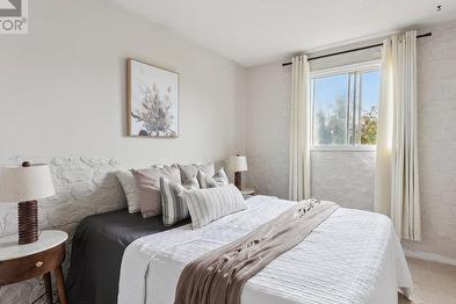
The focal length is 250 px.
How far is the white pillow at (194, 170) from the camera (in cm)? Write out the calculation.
Edge pixels: (180, 173), (214, 166)
Actual size ≈ 36.0 cm
Apparent size = √((214 - 180)² + (173 - 166)²) = 35 px
Depth = focal length × actual size / apparent size = 250 × 36.0 / 35 = 257.1 cm
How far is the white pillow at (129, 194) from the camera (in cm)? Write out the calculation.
Edge pixels: (122, 170), (137, 212)
Actual size ≈ 39.9 cm
Apparent size = √((137 - 122)² + (212 - 170)²) = 45 px
Depth = focal length × actual size / apparent size = 250 × 39.9 / 45 = 221.7 cm
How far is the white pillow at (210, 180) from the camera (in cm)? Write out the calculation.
Edge pixels: (197, 179), (227, 179)
Actual size ≈ 30.3 cm
Apparent size = 227 - 197 = 30 px
Depth = focal length × actual size / apparent size = 250 × 30.3 / 30 = 252.5 cm
